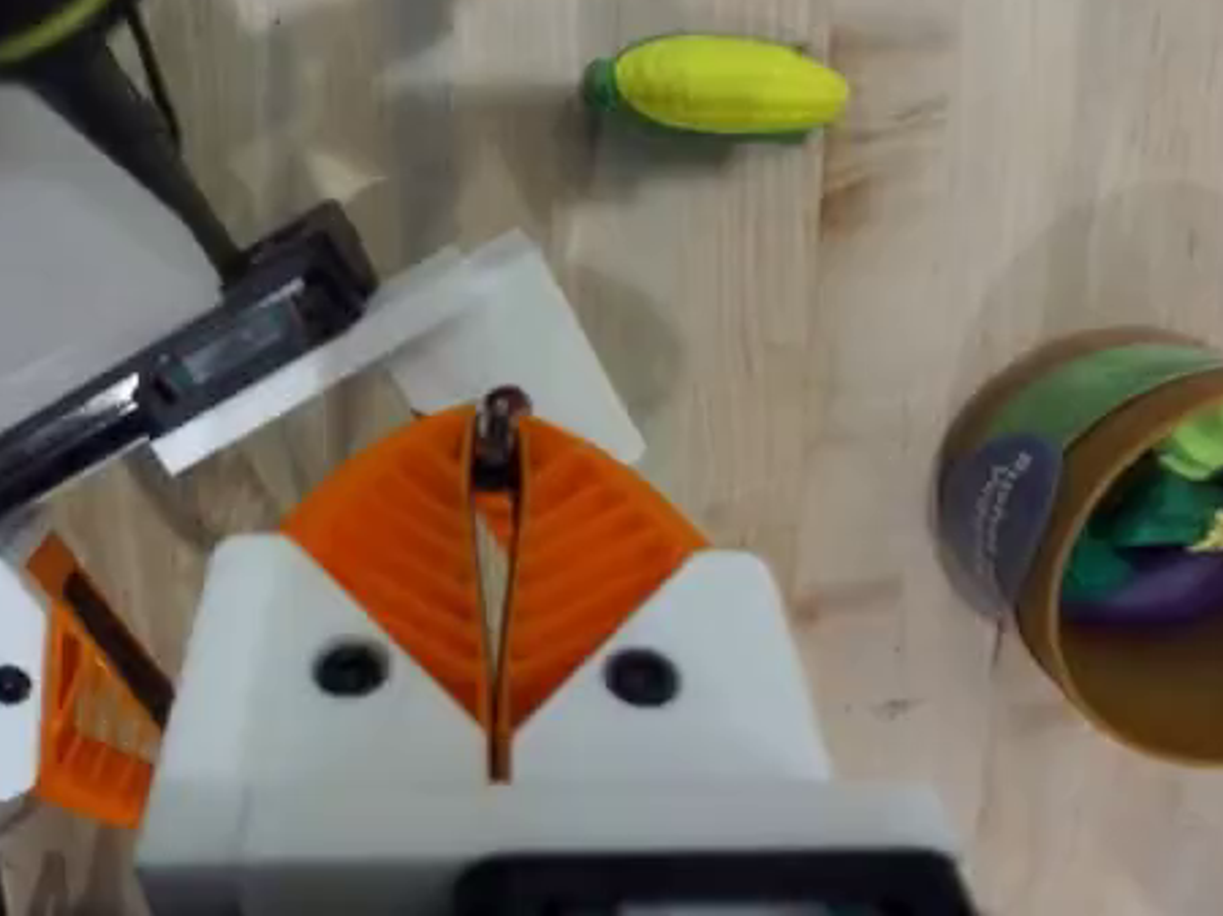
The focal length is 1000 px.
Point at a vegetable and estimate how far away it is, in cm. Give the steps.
Location: (713, 82)
Edges: (583, 77), (849, 95)
Size in the image = √((849 − 583)² + (95 − 77)²) = 267 px
Actual size ≈ 9.2 cm
Depth = focal length × actual size ÷ size in the image = 1000 × 9.2 ÷ 267 = 34.5 cm
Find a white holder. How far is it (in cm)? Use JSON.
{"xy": [482, 319], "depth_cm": 20.4}
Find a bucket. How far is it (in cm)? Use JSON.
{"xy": [1161, 689], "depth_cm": 36.6}
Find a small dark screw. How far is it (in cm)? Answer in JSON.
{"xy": [498, 428], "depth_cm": 18.6}
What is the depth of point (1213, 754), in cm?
33.5
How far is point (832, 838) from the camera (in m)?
0.10
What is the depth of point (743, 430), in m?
0.40
